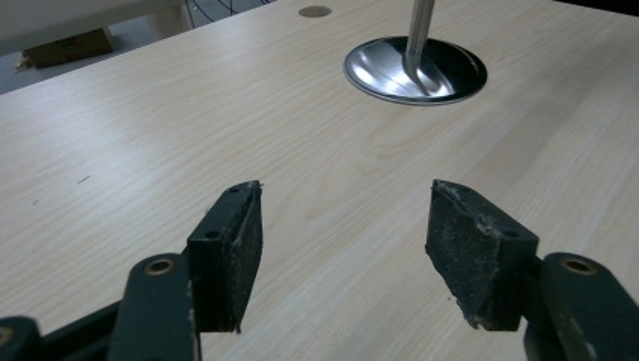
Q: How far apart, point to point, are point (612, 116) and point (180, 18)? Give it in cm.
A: 172.4
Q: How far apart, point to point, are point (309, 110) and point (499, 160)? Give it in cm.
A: 16.4
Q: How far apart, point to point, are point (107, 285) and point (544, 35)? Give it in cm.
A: 51.7
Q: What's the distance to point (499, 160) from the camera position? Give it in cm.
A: 24.9
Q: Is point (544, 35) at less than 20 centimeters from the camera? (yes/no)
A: no
